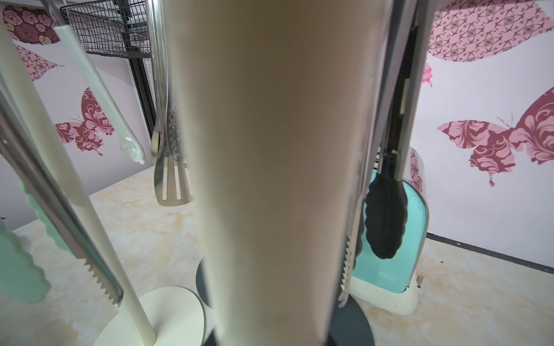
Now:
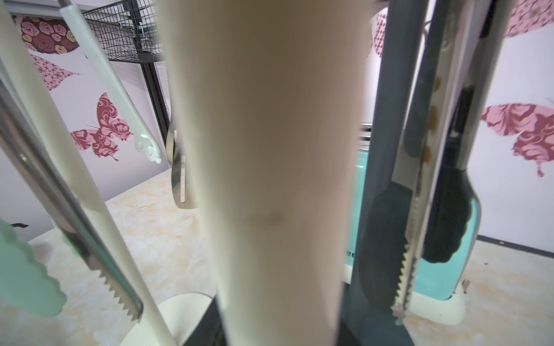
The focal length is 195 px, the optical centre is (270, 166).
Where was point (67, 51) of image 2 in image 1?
[52, 42]
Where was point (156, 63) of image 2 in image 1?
[145, 59]
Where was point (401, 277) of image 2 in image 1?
[344, 268]
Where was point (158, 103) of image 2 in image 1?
[146, 100]
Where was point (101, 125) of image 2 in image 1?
[86, 119]
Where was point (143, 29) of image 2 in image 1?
[132, 25]
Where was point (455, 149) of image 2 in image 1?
[393, 164]
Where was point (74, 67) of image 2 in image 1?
[59, 59]
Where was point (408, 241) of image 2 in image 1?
[349, 238]
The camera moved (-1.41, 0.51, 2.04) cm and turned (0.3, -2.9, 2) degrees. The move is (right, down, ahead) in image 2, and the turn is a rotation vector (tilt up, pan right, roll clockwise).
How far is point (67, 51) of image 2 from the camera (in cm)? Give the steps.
In image 1: (52, 42)
Lens distortion: small, but non-square pixels can throw off triangulation
Depth by eye ~ 49.0 cm
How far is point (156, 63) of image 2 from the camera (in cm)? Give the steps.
In image 1: (145, 59)
Lens distortion: small, but non-square pixels can throw off triangulation
Depth by eye ~ 64.6 cm
